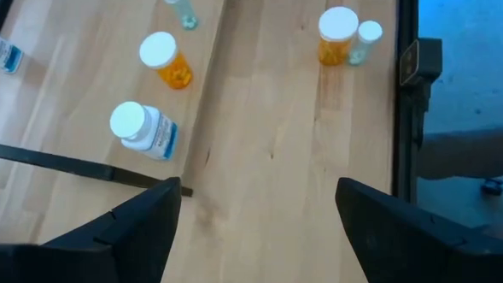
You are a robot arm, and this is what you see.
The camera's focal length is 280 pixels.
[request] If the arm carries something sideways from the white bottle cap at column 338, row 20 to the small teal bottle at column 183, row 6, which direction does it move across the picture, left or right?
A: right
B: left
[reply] B
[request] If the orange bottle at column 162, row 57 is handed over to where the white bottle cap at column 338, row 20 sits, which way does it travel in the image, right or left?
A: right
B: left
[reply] A
